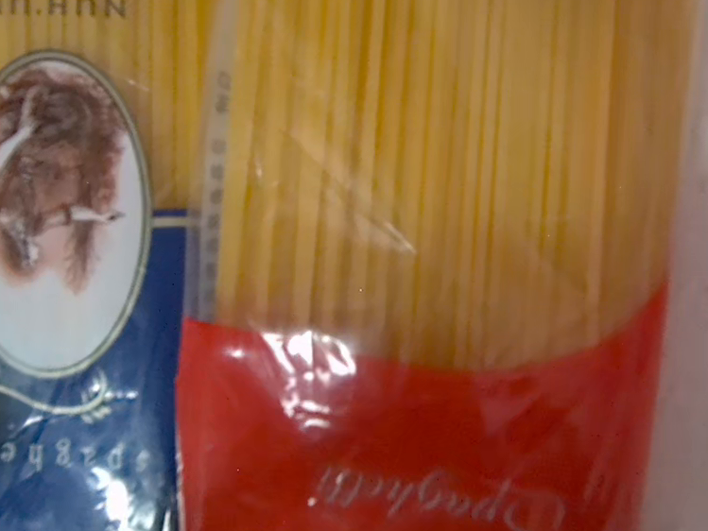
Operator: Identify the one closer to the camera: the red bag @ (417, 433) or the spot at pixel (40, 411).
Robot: The red bag @ (417, 433), it seems.
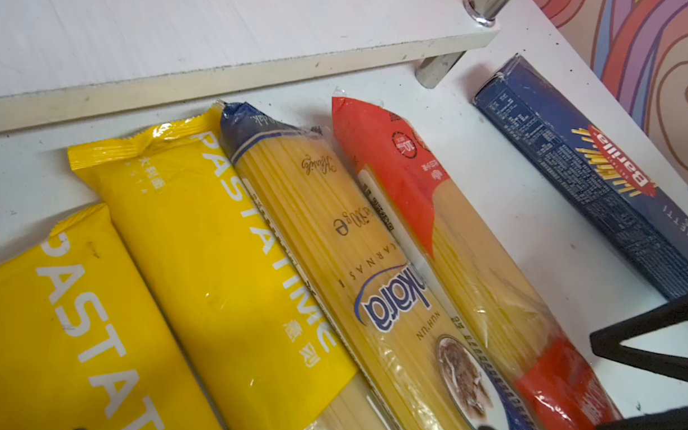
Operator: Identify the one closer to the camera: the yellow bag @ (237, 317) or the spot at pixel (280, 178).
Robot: The yellow bag @ (237, 317), it seems.
